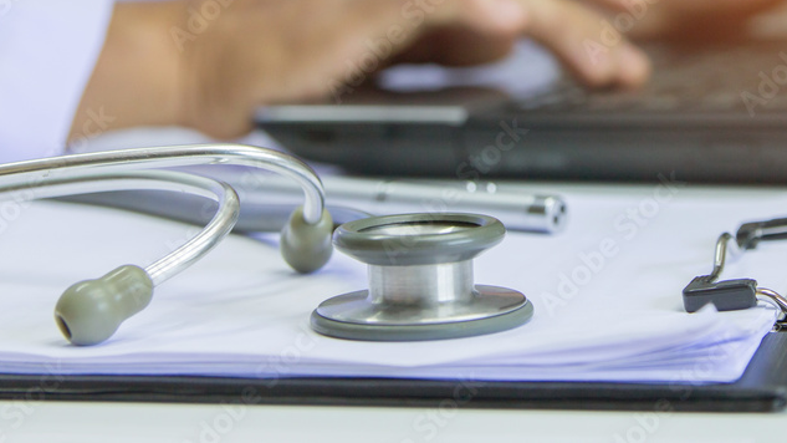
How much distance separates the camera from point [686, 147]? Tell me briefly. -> Around 0.503 m.
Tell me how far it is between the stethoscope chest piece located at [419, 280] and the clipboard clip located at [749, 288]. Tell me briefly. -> 0.065 m
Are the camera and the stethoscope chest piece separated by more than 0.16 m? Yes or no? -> yes
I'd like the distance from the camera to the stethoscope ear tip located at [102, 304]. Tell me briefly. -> Somewhere near 0.342 m.
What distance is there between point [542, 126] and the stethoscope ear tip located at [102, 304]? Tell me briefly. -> Around 0.195 m.
